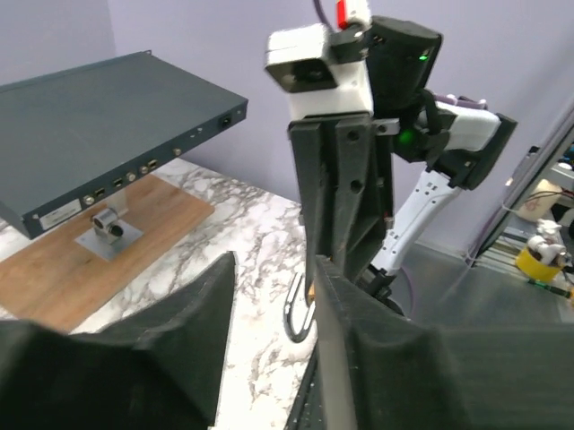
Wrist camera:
Is the point at [309, 127] further away from the camera than the point at [530, 160]?
nope
What depth would a depth sensor at the camera report for the point at [348, 165] (cm)? Reply in plain English.
In this image, the depth of the point at [348, 165] is roughly 23.4 cm.
How far into the scene is the point at [429, 24], counting from the camera (cm)? Reply in plain English.
The point at [429, 24] lies at roughly 65.8 cm from the camera.
